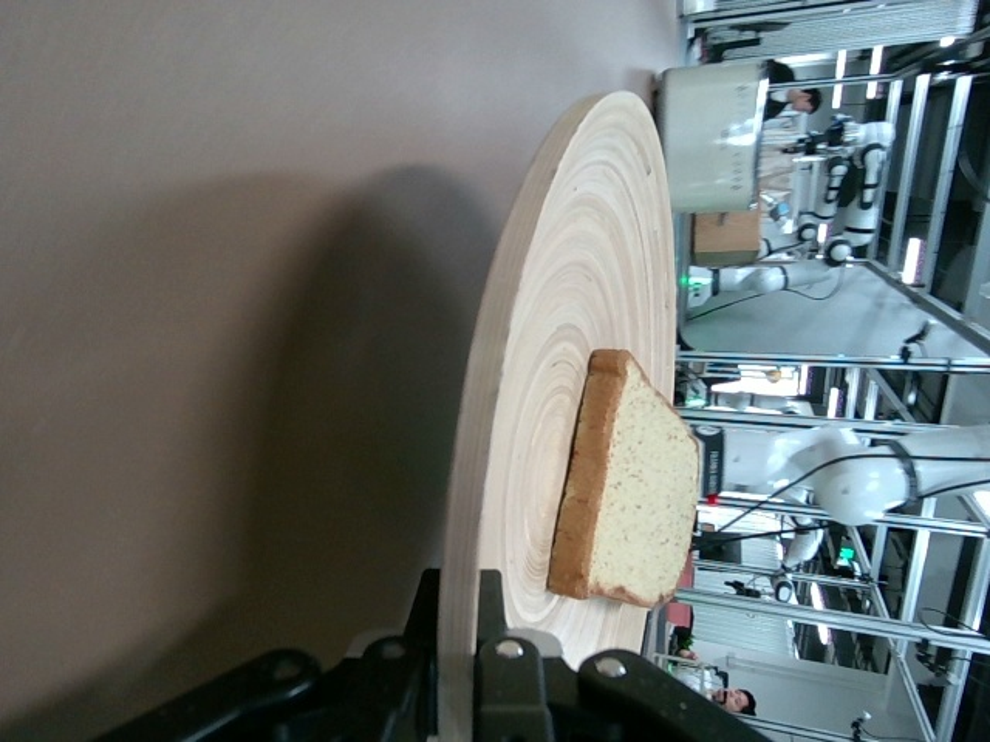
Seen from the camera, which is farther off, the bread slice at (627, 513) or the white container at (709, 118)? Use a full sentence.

Between the bread slice at (627, 513) and the white container at (709, 118), the more distant from the lens is the white container.

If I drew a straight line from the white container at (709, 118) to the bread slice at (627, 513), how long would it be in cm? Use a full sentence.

Going straight from the white container at (709, 118) to the bread slice at (627, 513) covers 90.3 cm.

